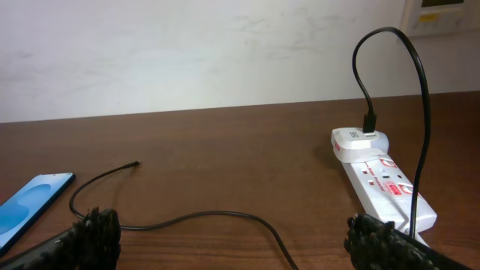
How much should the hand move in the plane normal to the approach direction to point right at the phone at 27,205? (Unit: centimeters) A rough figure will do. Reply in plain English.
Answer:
The gripper should go 31 cm left and 17 cm down.
